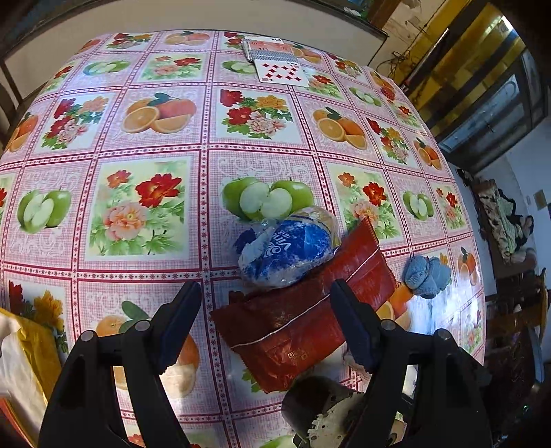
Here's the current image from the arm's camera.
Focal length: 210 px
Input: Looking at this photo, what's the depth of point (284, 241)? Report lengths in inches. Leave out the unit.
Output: 6.0
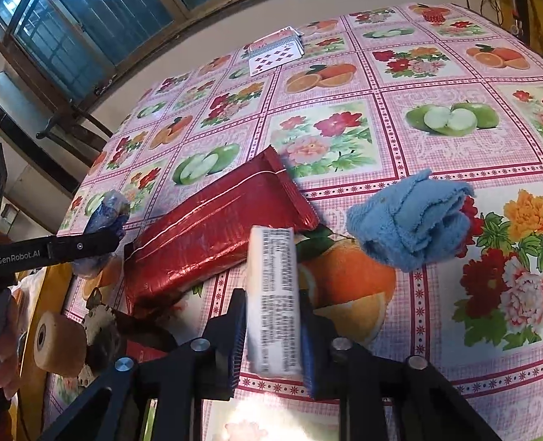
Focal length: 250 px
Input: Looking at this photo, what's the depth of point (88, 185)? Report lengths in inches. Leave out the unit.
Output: 16.2
